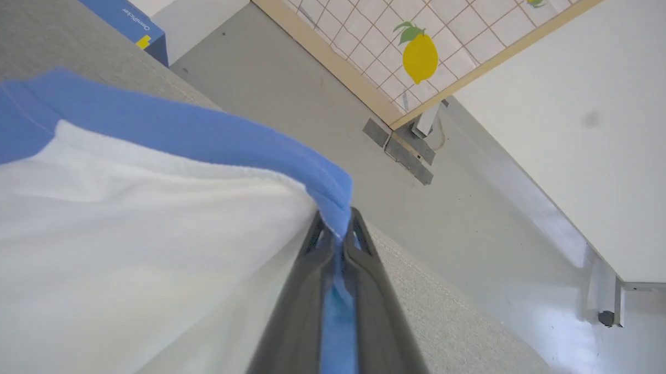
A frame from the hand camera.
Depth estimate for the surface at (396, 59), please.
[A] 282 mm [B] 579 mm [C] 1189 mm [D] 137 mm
[B] 579 mm
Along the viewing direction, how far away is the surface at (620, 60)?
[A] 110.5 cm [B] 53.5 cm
[B] 53.5 cm
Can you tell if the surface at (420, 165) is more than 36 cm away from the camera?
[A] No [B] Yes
[B] Yes
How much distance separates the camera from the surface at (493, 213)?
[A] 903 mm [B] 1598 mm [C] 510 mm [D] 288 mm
[A] 903 mm
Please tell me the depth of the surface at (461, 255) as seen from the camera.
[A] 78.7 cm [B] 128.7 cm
[A] 78.7 cm
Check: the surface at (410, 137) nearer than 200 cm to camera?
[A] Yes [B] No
[A] Yes
